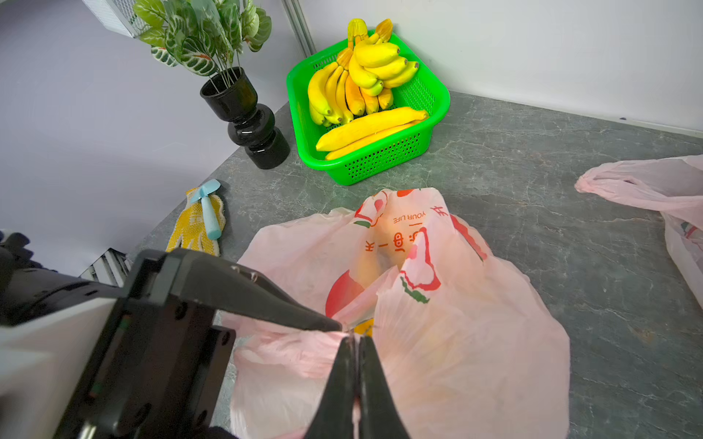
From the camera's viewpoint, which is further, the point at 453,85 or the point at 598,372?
the point at 453,85

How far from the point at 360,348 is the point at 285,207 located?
436mm

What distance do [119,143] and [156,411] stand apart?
60.9 centimetres

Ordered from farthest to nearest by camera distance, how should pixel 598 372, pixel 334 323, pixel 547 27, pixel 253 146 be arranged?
pixel 253 146, pixel 547 27, pixel 598 372, pixel 334 323

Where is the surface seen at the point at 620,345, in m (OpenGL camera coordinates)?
(0.284, -0.132, -0.262)

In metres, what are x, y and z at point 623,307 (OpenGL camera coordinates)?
(0.305, -0.100, -0.277)

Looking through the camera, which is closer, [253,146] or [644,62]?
[644,62]

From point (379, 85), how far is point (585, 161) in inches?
14.27

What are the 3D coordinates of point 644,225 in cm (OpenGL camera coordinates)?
(37.1, -1.4, -31.3)

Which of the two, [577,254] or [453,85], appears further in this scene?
[453,85]

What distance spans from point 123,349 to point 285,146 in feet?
1.714

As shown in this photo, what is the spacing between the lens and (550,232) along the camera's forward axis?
1.112ft

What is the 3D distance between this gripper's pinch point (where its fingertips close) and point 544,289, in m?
0.319

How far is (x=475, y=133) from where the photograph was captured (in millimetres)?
465

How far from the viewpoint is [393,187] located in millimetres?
450

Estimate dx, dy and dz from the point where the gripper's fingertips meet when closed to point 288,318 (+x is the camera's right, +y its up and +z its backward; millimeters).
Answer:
(-32, 3, -25)

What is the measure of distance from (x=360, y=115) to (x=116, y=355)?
50.4 cm

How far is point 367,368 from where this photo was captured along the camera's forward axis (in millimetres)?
84

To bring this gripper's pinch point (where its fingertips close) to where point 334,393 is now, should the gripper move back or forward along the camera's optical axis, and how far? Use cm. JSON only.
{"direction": "back", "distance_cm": 2.2}

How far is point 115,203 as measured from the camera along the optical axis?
531 mm

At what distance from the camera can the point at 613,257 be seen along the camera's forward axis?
0.996 feet

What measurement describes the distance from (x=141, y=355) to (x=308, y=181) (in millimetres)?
444

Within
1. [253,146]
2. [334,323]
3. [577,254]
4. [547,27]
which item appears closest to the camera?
[334,323]

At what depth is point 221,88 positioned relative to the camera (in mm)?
466

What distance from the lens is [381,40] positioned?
52.7 cm

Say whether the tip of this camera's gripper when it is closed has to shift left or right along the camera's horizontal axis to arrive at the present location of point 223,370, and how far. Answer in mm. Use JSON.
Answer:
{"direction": "left", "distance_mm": 60}

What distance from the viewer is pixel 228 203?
0.547 m
